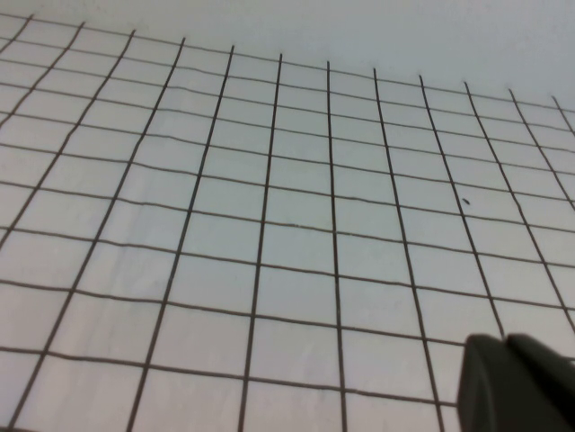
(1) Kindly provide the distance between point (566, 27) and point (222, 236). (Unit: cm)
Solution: 44.4 centimeters
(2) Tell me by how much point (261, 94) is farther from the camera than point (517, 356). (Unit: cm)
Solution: 42.5 centimeters
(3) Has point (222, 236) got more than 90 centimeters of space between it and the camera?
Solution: no
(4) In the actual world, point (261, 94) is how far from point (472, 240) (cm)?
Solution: 23.9 centimeters
